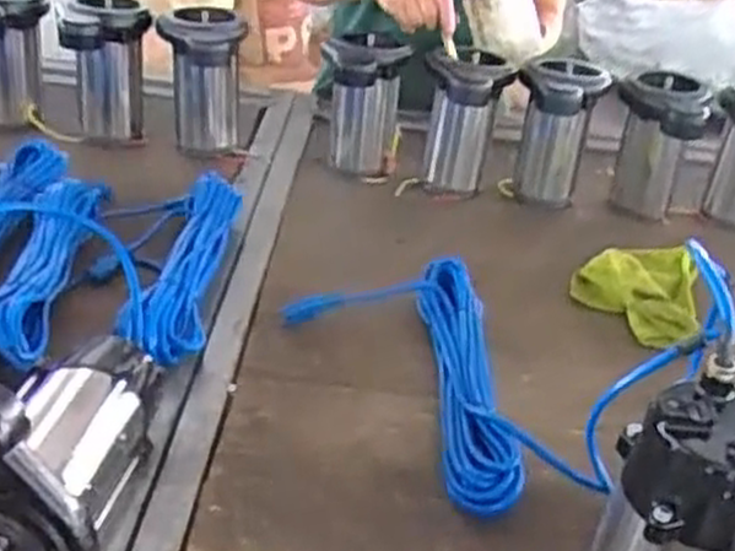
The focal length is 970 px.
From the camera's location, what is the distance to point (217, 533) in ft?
2.459

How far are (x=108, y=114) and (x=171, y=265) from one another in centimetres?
66.0

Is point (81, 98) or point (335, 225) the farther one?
point (81, 98)

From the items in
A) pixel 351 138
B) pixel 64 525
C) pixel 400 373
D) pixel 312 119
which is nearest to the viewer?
pixel 64 525

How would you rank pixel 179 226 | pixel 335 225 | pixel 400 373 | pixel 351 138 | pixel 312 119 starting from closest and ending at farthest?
pixel 400 373 → pixel 179 226 → pixel 335 225 → pixel 351 138 → pixel 312 119

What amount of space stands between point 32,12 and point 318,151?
0.439 metres

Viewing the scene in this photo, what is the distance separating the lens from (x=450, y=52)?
4.330 feet

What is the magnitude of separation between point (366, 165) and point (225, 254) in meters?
0.381

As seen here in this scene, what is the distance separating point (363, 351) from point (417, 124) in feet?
2.359

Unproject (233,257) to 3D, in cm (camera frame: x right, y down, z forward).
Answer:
(-15.7, -2.1, 114.8)

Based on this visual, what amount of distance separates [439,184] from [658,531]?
87.6 centimetres

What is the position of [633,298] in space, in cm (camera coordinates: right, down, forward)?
(30.6, 2.7, 111.0)

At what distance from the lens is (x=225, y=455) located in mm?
823

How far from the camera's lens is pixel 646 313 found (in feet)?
3.625

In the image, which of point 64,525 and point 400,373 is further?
point 400,373

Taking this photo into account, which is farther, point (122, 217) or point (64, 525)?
point (122, 217)

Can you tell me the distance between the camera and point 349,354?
0.995 meters

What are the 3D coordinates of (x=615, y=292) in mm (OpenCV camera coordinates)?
(289, 20, 1128)

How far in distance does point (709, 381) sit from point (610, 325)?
54.9cm

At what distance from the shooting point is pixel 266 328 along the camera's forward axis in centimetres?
101.9

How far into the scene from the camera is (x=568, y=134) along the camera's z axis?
1372 millimetres

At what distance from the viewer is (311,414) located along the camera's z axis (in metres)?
0.915

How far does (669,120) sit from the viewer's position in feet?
4.189
